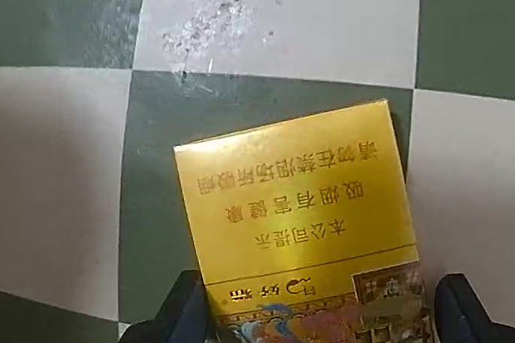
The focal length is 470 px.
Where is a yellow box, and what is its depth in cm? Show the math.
Pixel: (297, 209)
Edges: (214, 318), (420, 274)
Span in the image = √((420 − 214)² + (318 − 274)²) = 211 px
True span ≈ 5.6 cm
Depth = focal length × true span ÷ span in the image = 470 × 5.6 ÷ 211 = 12.5 cm
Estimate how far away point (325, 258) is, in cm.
11.8
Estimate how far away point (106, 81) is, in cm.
13.9
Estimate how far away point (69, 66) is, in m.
0.14
